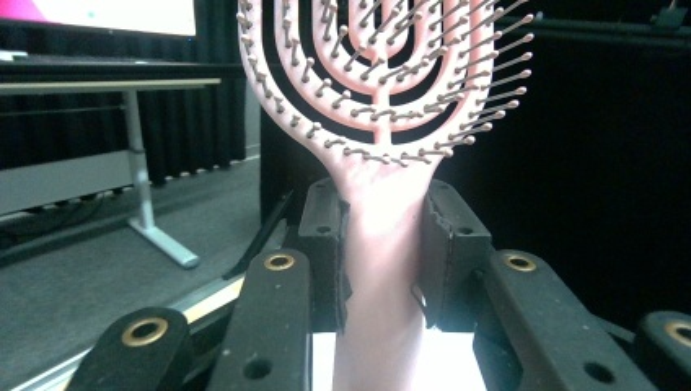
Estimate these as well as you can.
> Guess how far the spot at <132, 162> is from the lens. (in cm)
147.1 centimetres
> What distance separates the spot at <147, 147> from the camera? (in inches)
79.3 inches
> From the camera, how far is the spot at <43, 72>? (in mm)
766 millimetres
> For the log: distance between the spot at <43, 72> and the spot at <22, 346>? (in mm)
826 millimetres
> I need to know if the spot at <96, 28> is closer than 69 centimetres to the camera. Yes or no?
no
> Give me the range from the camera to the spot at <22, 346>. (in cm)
104.6 centimetres
